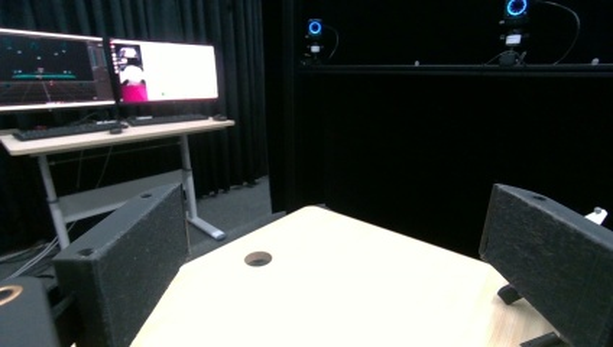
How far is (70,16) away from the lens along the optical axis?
5.847 feet

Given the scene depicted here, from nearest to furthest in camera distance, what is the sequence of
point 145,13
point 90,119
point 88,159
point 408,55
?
point 408,55, point 90,119, point 88,159, point 145,13

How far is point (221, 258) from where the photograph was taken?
57.2 centimetres

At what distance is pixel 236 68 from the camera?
2.569 metres

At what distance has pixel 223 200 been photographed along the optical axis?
2.580 metres

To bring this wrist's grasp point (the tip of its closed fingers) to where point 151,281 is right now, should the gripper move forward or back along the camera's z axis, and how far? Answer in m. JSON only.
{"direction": "back", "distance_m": 0.038}

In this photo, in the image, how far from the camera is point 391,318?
0.430 metres

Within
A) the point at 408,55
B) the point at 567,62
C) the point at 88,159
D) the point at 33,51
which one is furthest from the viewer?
the point at 88,159

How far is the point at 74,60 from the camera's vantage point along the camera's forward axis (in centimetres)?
159.0

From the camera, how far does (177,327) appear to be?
41.6cm

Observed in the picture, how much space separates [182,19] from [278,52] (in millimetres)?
1013

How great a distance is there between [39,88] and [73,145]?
1.505 feet

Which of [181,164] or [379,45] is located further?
[181,164]

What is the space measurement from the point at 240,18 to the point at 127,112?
1.182 m

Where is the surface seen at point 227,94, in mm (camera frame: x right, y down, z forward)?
(-649, -649, 2576)

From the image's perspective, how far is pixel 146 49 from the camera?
181.1cm

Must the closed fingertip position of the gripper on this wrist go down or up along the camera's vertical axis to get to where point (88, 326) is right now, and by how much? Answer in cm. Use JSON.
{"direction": "down", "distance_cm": 2.2}

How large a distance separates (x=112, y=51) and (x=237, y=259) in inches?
66.16

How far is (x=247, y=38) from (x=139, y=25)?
2.792ft

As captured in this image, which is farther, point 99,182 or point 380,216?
point 99,182

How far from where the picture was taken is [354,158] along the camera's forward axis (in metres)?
1.736

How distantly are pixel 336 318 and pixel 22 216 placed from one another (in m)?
2.195

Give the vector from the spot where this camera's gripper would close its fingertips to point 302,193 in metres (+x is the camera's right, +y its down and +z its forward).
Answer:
(-0.032, 0.109, 1.783)

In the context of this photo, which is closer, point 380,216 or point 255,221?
point 380,216

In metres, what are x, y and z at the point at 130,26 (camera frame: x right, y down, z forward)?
(-1.123, -0.939, 1.988)

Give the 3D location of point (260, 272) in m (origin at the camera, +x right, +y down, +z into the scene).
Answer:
(-0.077, 0.167, 0.531)

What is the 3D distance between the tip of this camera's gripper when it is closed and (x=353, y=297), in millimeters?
405
